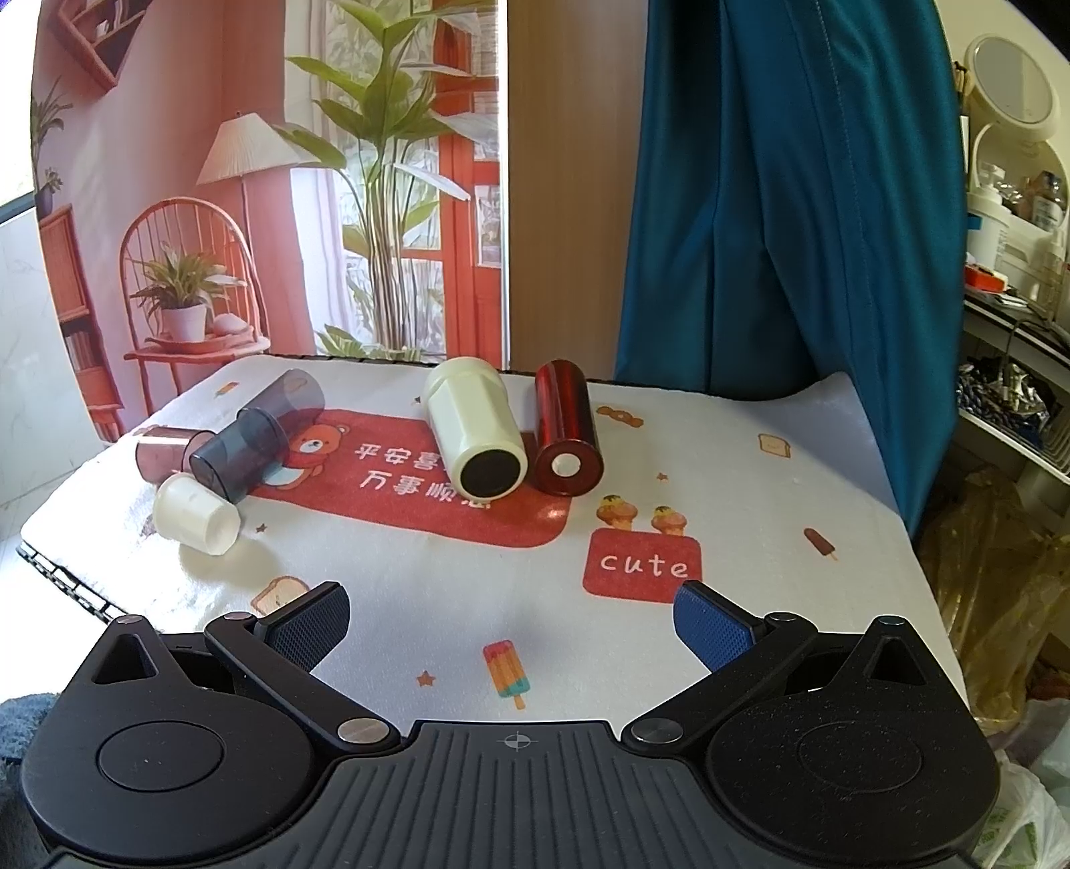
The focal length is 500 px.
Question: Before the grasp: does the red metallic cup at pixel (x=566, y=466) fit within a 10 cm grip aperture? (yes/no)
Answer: yes

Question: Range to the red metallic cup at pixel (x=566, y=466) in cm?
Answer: From the lens, the red metallic cup at pixel (x=566, y=466) is about 44.3 cm away.

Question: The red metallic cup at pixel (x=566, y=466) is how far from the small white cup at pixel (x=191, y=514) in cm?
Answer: The direct distance between the small white cup at pixel (x=191, y=514) and the red metallic cup at pixel (x=566, y=466) works out to 33.4 cm.

